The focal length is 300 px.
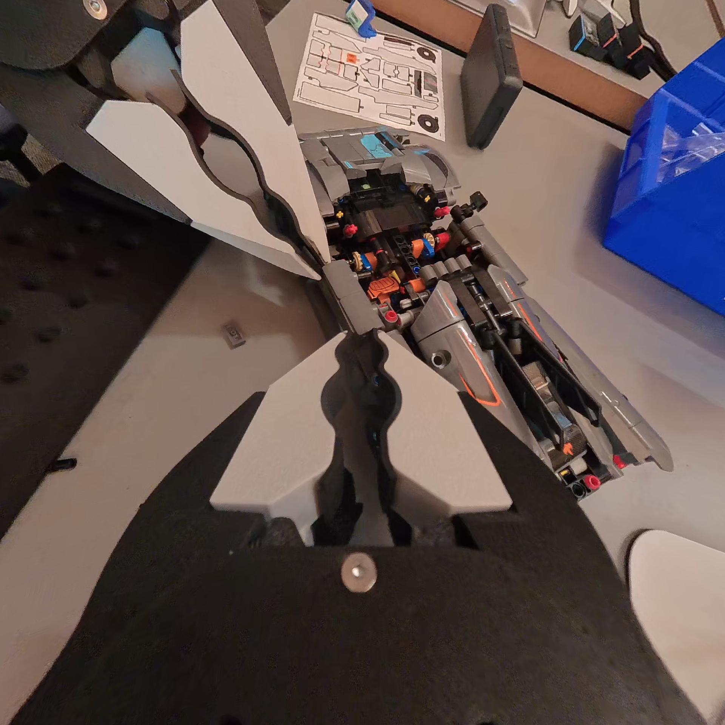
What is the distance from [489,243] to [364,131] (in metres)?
0.12

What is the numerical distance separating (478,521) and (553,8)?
2.069 ft

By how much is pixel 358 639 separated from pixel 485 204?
0.23 meters

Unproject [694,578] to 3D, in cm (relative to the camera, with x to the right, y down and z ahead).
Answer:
(21.1, 13.7, 19.3)

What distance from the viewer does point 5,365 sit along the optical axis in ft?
0.47

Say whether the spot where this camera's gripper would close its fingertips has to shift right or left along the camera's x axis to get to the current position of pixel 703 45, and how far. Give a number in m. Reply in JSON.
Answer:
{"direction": "right", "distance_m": 0.527}

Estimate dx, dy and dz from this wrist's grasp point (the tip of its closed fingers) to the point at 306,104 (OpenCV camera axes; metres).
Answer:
(-0.053, -0.223, 0.128)

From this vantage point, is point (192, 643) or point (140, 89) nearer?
point (192, 643)

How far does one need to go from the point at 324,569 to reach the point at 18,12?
172mm

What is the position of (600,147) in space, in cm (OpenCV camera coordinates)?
(28.1, -25.3, 35.9)

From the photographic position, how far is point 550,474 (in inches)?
2.76

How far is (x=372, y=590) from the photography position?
48 millimetres

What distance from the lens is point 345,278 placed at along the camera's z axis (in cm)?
16.1

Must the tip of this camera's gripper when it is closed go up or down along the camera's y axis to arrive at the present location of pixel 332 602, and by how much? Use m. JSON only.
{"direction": "down", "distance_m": 0.051}

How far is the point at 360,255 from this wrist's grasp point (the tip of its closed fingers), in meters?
0.06

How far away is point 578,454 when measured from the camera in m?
0.14

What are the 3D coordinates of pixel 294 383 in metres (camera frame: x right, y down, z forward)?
(-0.022, 0.007, 0.097)

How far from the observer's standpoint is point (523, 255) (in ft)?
0.89

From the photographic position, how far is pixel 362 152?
0.20m

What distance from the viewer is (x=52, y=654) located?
12.7 centimetres

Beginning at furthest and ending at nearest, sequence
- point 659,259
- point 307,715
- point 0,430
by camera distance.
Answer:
point 659,259
point 0,430
point 307,715

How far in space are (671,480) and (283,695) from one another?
0.979 feet

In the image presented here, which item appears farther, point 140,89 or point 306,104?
point 306,104

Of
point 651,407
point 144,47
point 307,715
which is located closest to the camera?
point 307,715

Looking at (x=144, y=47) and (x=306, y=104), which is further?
(x=306, y=104)

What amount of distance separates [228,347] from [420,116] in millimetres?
303

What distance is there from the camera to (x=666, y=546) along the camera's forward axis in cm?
19.7
